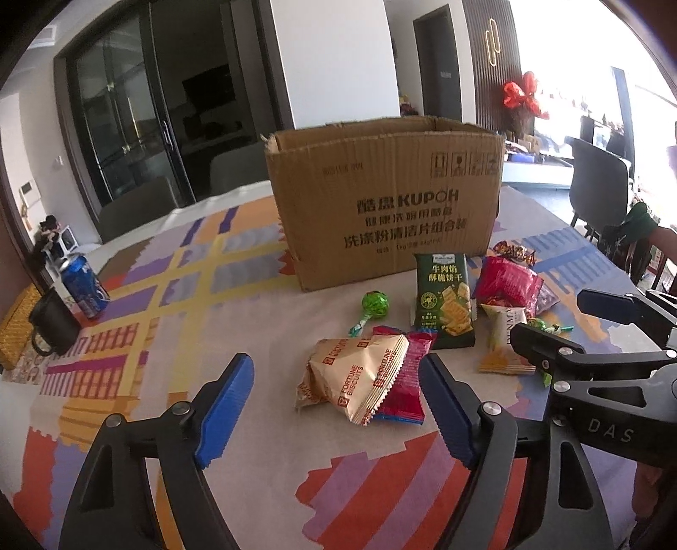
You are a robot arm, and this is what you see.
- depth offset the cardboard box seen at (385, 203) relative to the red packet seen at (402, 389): 5.5 centimetres
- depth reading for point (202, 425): 6.3 centimetres
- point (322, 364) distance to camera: 15.9 centimetres
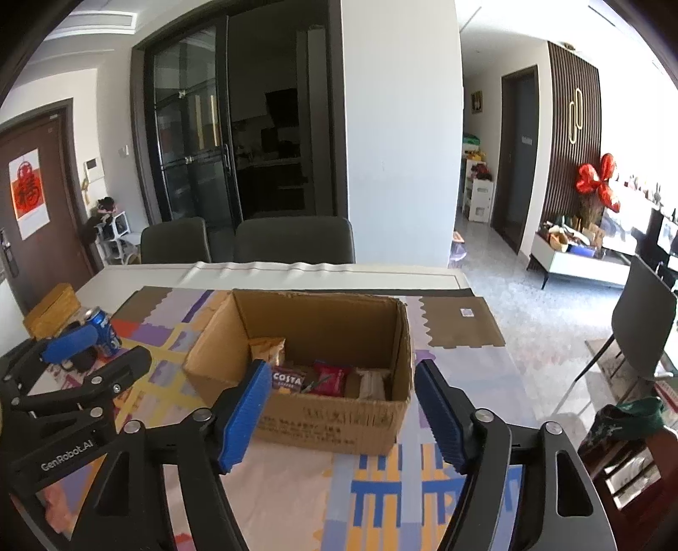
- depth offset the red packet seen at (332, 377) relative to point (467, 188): -277.9 centimetres
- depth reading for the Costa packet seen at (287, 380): 32.5 centimetres
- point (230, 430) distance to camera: 7.1 centimetres
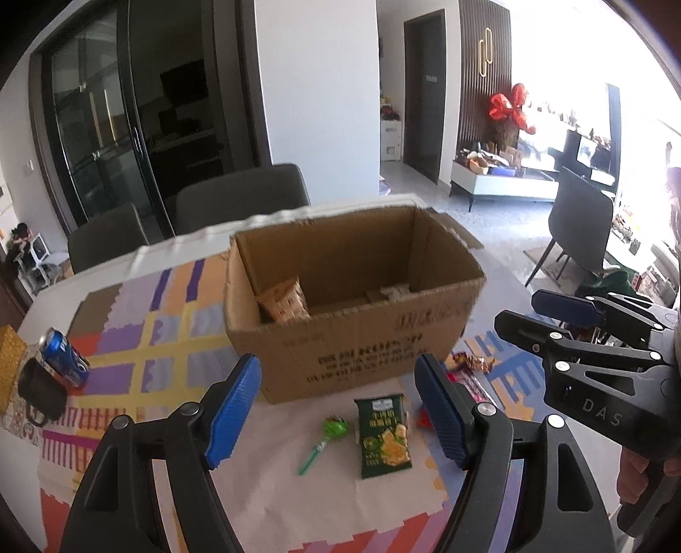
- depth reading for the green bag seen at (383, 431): 23.0 centimetres
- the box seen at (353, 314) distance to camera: 19.3 centimetres
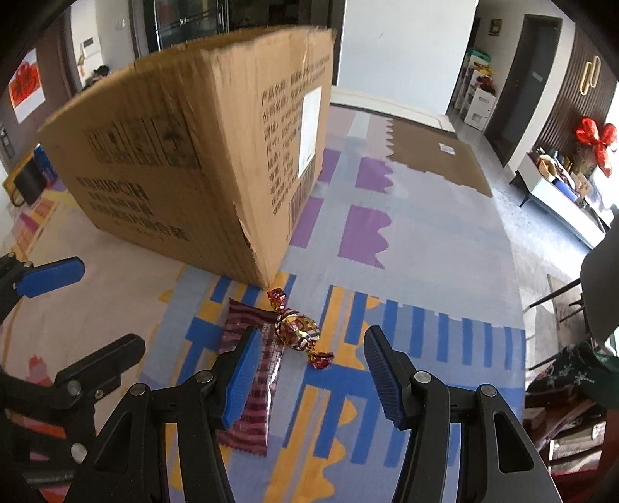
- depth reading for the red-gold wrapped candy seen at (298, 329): 13.1 centimetres
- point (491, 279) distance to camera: 17.9 centimetres
